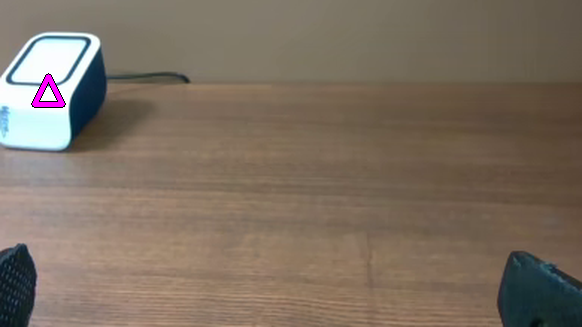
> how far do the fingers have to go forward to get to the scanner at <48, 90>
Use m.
Something like 0.367m.
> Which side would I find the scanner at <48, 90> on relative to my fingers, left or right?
Left for the scanner at <48, 90>.
